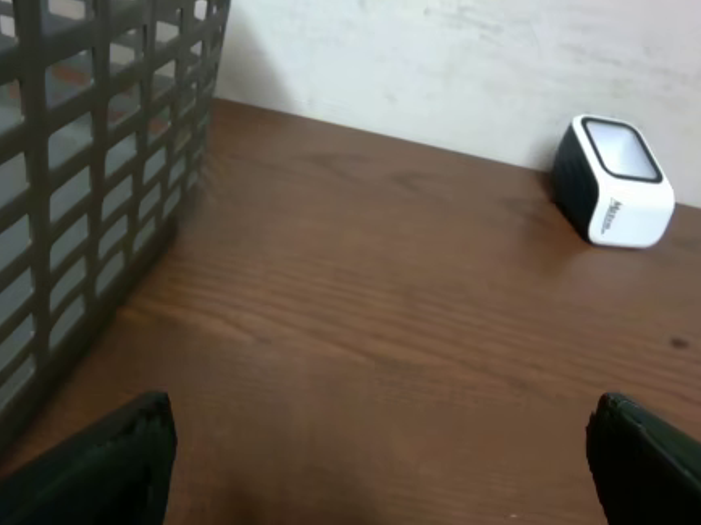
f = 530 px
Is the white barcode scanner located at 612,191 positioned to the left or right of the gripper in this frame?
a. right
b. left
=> a.
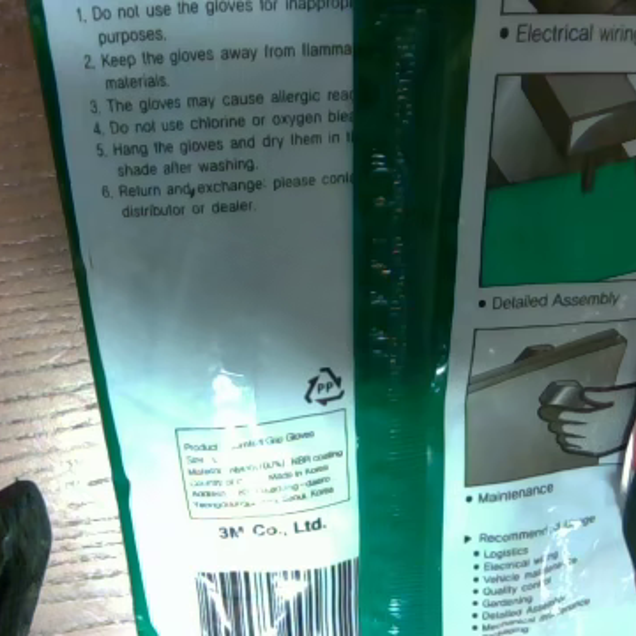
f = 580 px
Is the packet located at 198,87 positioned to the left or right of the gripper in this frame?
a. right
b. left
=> b.
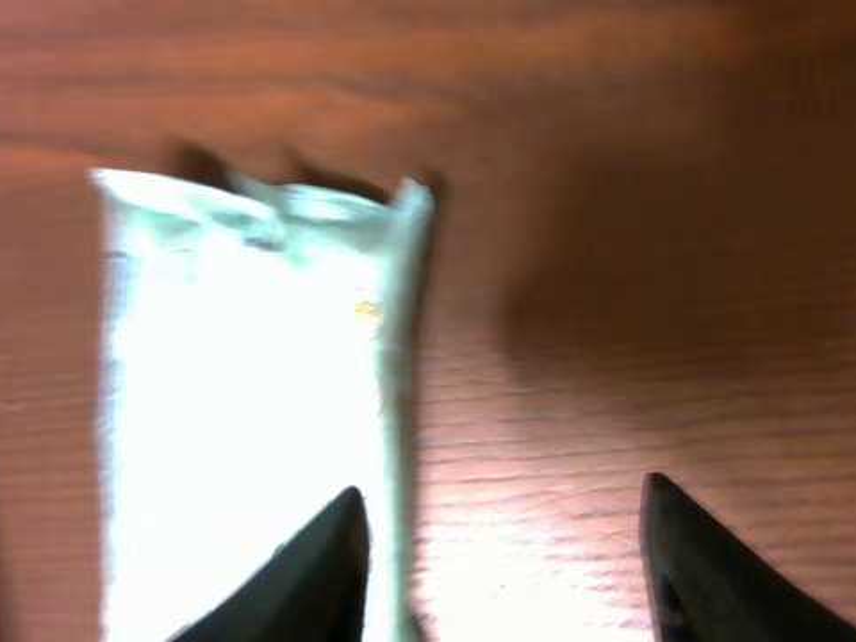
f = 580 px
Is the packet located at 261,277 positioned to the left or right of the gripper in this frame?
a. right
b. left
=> b.
